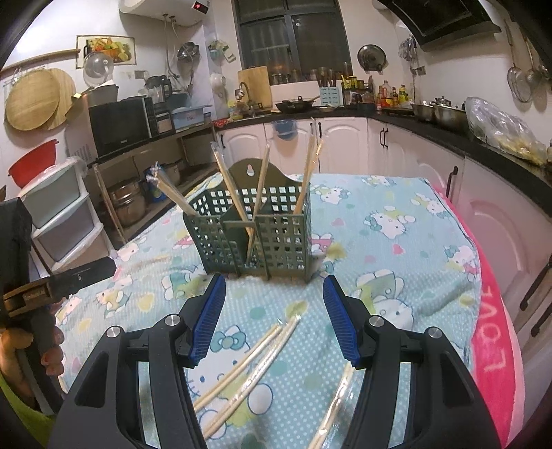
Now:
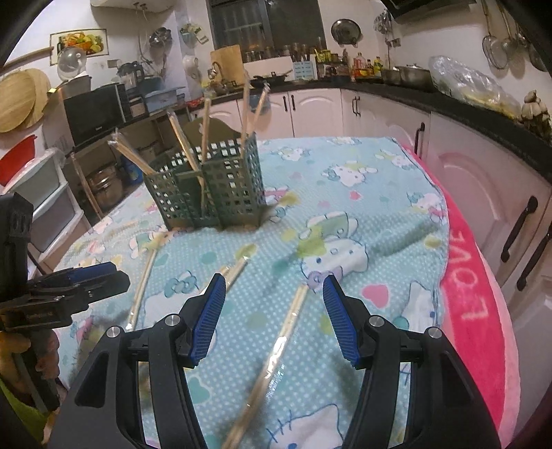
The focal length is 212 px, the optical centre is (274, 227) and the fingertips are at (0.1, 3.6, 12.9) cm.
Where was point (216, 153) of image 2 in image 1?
[266, 200]
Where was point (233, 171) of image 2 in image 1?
[288, 227]
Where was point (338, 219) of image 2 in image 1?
[386, 278]
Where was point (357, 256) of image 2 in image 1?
[405, 318]
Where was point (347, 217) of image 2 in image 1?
[394, 277]
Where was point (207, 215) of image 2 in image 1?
[252, 263]
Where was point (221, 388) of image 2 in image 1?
[279, 443]
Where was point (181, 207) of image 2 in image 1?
[225, 253]
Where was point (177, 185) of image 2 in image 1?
[223, 232]
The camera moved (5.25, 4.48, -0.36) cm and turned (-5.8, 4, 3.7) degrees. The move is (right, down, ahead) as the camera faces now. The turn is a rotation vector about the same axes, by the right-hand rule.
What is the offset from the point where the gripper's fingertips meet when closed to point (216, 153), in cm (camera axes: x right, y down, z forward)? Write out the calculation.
In image 1: (266, 200)
Lens distortion: too large to triangulate
Estimated depth ≈ 31.3 cm
Right of the camera ≈ -9.2 cm
Down from the camera ≈ -11.6 cm
From the fingertips = (right, down, depth) − fingertips = (-9.2, -11.6, 31.3) − (0.1, 3.6, 12.9) = (-9.3, -15.2, 18.4) cm
Between the fingers? no
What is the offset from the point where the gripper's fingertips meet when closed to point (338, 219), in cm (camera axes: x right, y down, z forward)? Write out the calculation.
In image 1: (386, 278)
Lens distortion: too large to triangulate
Estimated depth ≈ 27.4 cm
Right of the camera ≈ 8.5 cm
Down from the camera ≈ -1.1 cm
From the fingertips = (right, down, depth) − fingertips = (8.5, -1.1, 27.4) − (0.1, 3.6, 12.9) = (8.4, -4.7, 14.5) cm
Between the fingers? no
